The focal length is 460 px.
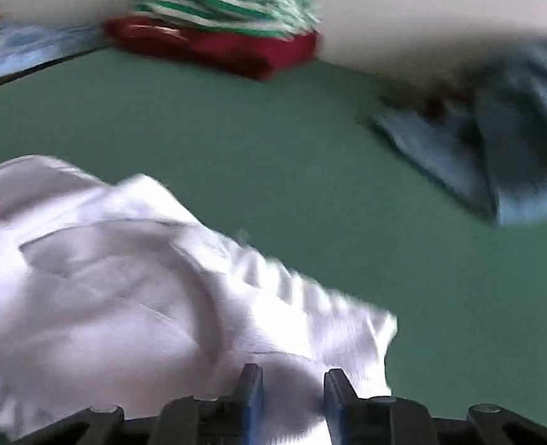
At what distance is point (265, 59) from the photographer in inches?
21.61

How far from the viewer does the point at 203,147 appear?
1.325 ft

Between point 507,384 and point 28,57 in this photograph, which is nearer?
point 507,384

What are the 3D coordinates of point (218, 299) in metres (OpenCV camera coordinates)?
(-0.019, 0.025, 0.153)

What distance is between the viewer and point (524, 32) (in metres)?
0.570

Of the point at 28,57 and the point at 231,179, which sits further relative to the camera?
the point at 28,57

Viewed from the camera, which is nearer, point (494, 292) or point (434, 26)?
point (494, 292)

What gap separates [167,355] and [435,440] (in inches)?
3.89

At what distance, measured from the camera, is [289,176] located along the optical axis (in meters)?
0.380

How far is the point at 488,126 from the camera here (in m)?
0.455

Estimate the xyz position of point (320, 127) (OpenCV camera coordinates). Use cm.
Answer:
(4.9, -10.1, 48.1)

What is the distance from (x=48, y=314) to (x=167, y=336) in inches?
2.01

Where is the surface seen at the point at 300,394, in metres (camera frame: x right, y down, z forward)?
(0.008, 0.050, 0.129)

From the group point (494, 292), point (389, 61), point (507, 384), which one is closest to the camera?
point (507, 384)

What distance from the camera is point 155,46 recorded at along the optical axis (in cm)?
60.8

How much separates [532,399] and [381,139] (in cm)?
32.3

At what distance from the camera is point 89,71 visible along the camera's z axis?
0.555 meters

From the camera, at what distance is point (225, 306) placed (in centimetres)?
15.1

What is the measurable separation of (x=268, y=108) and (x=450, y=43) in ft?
1.080

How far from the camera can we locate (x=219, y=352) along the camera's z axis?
0.475 ft

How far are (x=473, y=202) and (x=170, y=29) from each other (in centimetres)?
45.7

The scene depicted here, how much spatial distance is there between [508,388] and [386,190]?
0.668ft

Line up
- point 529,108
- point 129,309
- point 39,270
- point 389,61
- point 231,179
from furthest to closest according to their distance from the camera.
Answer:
point 389,61 → point 529,108 → point 231,179 → point 39,270 → point 129,309
